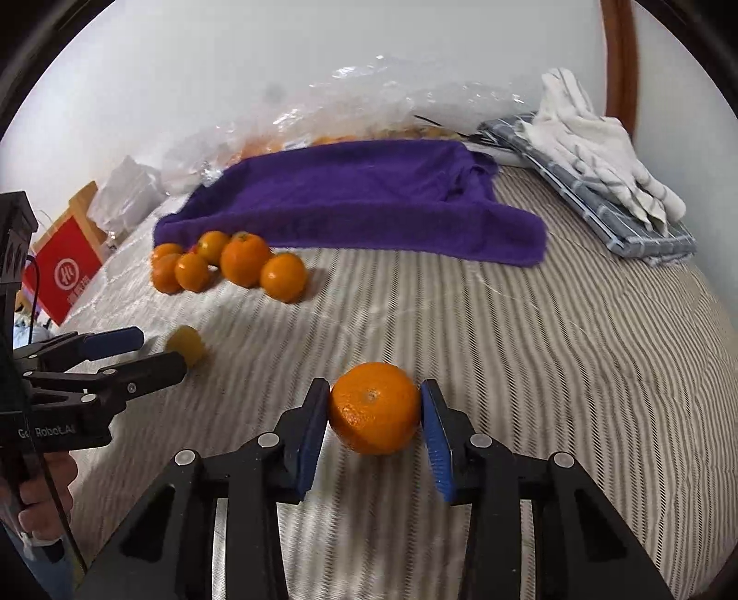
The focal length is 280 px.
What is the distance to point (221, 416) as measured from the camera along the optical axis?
0.133m

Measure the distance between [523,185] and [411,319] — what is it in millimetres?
264

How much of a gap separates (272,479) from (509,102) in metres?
0.514

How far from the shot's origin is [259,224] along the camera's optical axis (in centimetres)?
22.3

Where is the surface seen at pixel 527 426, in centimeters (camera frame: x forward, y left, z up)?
(11.4, -7.3, -5.4)

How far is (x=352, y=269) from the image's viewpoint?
0.206 meters

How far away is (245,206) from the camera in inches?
12.23

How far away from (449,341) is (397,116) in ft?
1.294

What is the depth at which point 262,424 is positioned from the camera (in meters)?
0.129

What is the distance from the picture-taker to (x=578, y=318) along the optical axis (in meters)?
0.153

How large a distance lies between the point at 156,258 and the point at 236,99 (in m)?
0.441

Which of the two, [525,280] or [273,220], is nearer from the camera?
[525,280]

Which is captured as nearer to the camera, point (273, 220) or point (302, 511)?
point (302, 511)

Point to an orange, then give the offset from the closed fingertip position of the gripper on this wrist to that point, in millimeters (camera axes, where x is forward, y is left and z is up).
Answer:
(375, 407), offset (-32, 1, 3)

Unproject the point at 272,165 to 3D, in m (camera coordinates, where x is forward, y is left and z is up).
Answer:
(0.363, 0.153, 0.221)

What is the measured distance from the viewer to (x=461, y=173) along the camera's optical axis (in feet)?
0.800

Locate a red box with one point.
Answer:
(62, 273)

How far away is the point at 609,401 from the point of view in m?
0.111

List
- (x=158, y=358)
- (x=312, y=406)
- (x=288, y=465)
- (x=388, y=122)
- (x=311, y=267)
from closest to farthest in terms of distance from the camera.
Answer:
(x=288, y=465) < (x=312, y=406) < (x=158, y=358) < (x=311, y=267) < (x=388, y=122)
